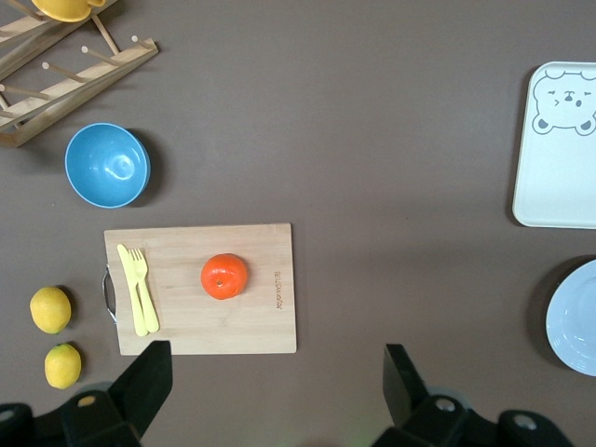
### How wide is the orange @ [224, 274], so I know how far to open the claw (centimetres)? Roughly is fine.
approx. 8 centimetres

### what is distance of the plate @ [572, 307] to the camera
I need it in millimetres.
approx. 635 millimetres

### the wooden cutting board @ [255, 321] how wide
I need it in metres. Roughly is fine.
approx. 0.32 metres

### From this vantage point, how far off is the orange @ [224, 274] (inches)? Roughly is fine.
approx. 23 inches

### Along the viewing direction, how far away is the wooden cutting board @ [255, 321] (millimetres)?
approx. 650 millimetres

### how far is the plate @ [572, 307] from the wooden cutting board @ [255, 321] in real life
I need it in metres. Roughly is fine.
approx. 0.56 metres

